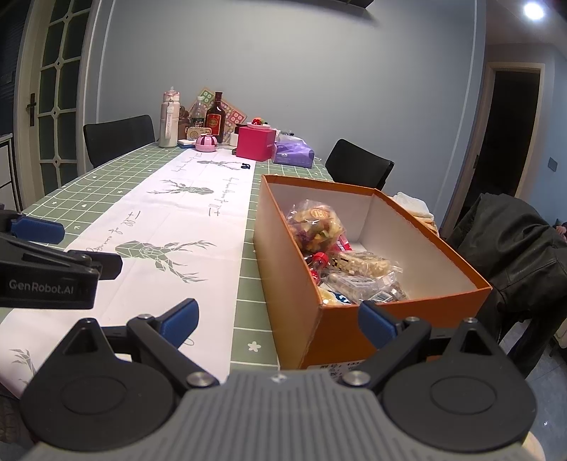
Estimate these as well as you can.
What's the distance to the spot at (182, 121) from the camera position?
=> About 109.3 centimetres.
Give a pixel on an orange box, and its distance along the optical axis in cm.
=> (408, 309), 18.2 centimetres
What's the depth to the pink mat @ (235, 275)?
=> Pink mat not found.
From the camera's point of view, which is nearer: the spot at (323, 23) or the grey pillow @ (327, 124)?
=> Not found.
